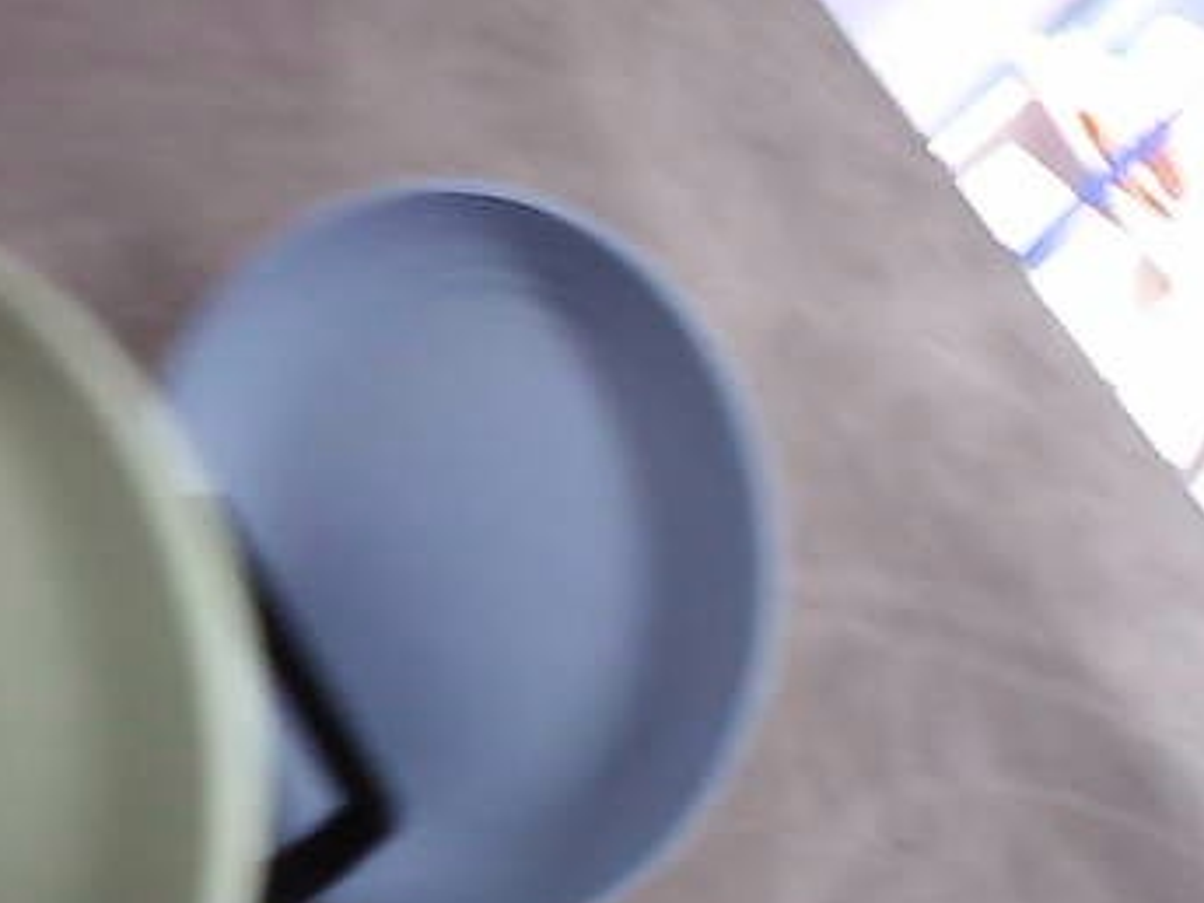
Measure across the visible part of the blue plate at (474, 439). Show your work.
Real span ≈ 18.9 cm
Edges: (395, 190), (604, 898)
Apparent span = √((604 - 395)² + (898 - 190)²) = 738 px
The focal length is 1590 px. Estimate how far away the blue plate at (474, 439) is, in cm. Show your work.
Depth = focal length × real span / apparent span = 1590 × 18.9 / 738 = 40.7 cm
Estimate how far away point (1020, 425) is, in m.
0.820
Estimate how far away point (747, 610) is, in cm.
38.3
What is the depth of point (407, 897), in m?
0.430
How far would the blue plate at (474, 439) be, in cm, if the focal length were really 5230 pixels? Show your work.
Depth = focal length × real span / apparent span = 5230 × 18.9 / 738 = 133.9 cm
